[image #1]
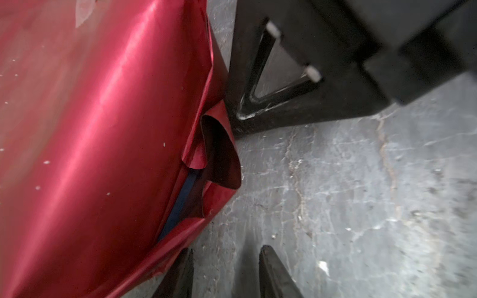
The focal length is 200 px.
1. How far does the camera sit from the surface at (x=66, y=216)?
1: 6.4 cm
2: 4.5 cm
1: 6.4 cm
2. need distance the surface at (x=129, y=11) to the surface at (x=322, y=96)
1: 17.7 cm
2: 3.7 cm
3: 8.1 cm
3: 8.1 cm
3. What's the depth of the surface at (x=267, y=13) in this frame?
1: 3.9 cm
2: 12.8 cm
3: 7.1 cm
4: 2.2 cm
3: 7.1 cm
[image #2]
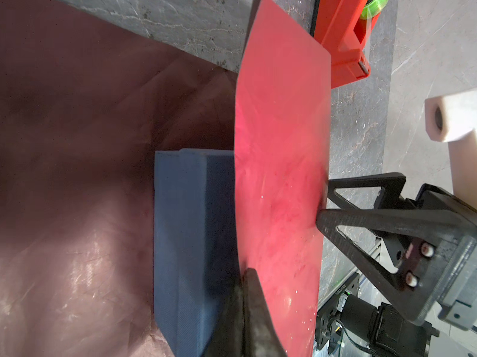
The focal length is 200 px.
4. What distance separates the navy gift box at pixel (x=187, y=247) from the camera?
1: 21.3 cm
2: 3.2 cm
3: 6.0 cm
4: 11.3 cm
4: 11.3 cm
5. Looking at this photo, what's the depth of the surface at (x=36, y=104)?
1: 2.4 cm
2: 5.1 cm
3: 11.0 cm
3: 11.0 cm
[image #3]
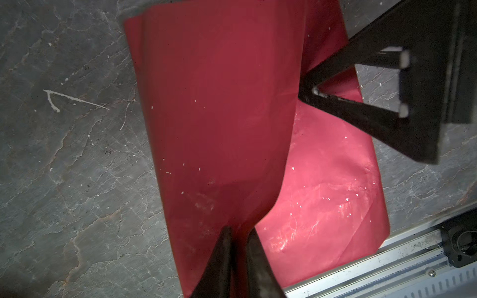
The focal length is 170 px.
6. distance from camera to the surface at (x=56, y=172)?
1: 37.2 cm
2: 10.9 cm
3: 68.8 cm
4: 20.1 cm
4: 20.1 cm
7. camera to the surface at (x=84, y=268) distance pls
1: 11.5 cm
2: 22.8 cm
2: 22.8 cm
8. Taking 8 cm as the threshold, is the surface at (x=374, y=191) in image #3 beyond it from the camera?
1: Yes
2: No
1: Yes
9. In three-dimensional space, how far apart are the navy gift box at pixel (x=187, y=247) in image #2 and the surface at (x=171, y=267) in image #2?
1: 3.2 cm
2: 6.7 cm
1: 3.2 cm
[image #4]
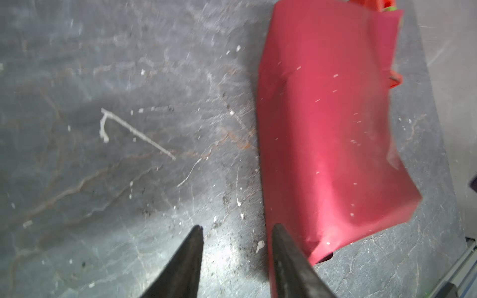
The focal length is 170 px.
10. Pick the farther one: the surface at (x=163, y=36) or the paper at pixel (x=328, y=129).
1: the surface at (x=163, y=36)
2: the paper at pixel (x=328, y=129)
1: the surface at (x=163, y=36)
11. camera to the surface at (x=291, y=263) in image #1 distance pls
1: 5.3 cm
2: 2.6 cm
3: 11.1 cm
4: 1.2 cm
3: 11.1 cm
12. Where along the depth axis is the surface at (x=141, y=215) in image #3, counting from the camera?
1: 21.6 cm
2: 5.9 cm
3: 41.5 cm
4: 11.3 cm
1: 21.6 cm
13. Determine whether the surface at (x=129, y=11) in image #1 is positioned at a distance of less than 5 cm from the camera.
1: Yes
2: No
2: No
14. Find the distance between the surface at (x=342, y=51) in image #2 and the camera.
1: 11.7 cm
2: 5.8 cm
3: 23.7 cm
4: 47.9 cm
3: 23.7 cm
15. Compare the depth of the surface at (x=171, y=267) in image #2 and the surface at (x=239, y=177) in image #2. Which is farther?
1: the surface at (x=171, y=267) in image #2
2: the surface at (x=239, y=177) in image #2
1: the surface at (x=171, y=267) in image #2
